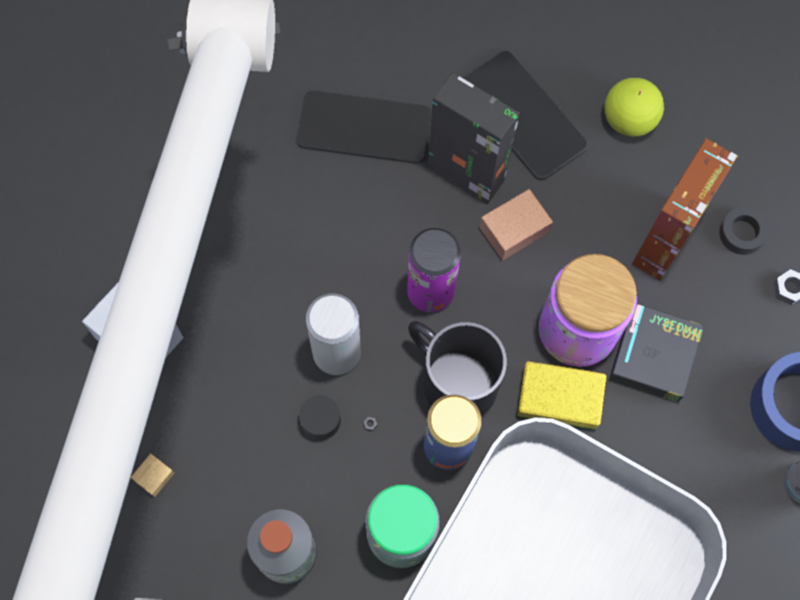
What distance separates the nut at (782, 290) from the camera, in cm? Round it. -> In camera coordinates, the nut at (782, 290) has a depth of 142 centimeters.
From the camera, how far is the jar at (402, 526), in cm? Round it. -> The camera sees the jar at (402, 526) at a depth of 124 centimeters.
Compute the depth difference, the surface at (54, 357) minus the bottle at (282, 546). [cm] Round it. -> How much farther the surface at (54, 357) is than the bottle at (282, 546) from the camera: 20 centimeters.
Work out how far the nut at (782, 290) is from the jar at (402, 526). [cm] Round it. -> A string stretched from the nut at (782, 290) to the jar at (402, 526) would measure 52 centimeters.
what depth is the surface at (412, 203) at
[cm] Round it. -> The surface at (412, 203) sits 146 centimeters from the camera.
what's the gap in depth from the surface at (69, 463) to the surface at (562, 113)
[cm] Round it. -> The range offset of the surface at (562, 113) beyond the surface at (69, 463) is 73 centimeters.
